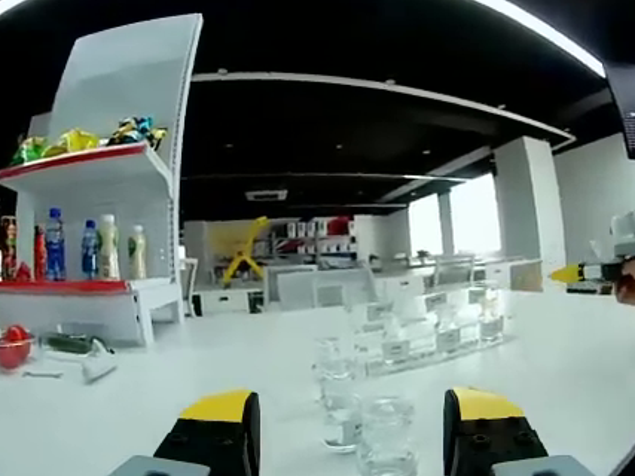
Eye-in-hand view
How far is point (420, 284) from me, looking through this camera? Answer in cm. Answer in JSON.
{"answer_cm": 274.2}
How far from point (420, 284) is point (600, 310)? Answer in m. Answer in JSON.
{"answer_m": 2.199}
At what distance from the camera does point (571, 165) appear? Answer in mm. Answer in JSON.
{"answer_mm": 4069}
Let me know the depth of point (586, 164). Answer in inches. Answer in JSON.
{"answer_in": 147.9}
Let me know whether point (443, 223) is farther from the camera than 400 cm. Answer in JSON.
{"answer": true}
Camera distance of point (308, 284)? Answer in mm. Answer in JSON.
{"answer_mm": 1369}
